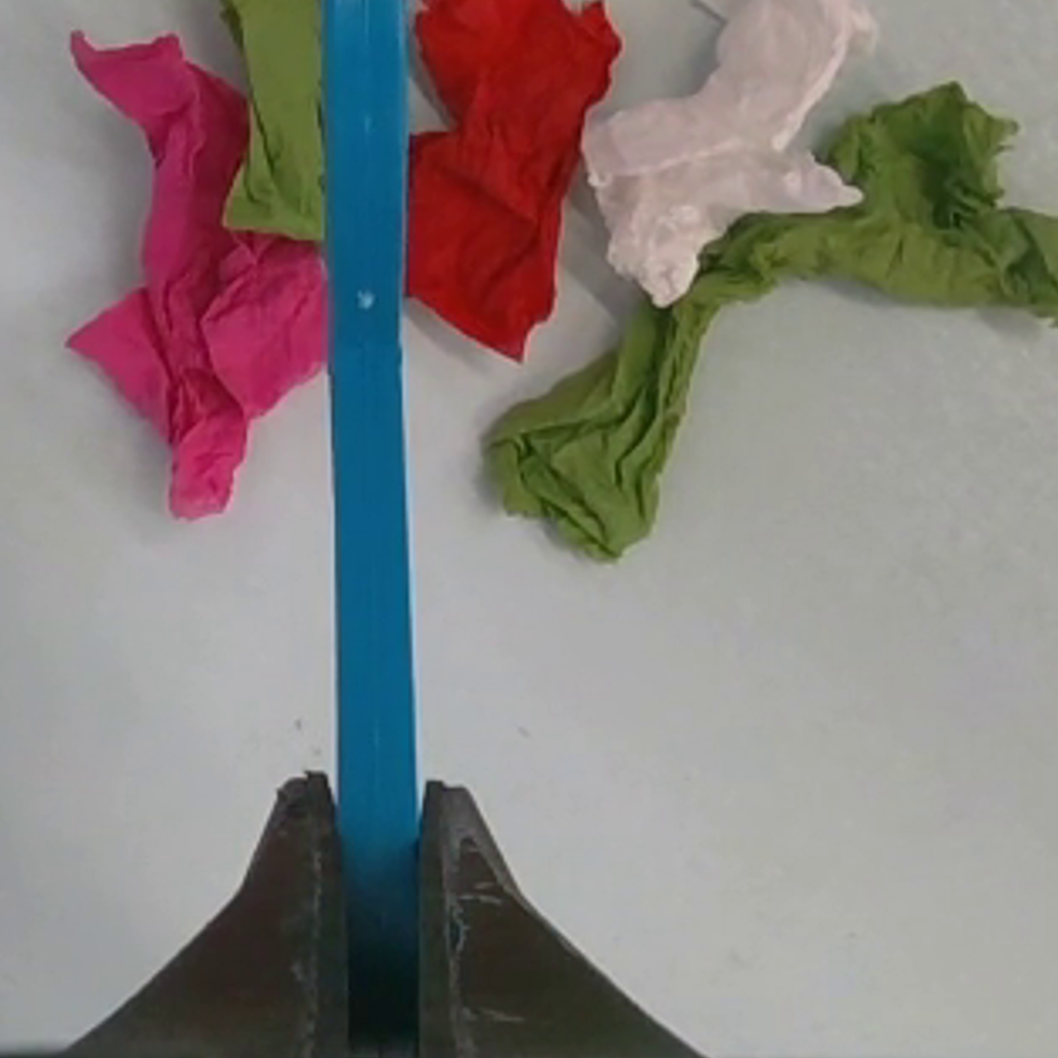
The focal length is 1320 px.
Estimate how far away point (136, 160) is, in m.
0.315
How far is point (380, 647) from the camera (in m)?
0.129
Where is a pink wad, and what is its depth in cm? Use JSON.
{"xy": [228, 322], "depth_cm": 30.7}
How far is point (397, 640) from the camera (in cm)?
12.9
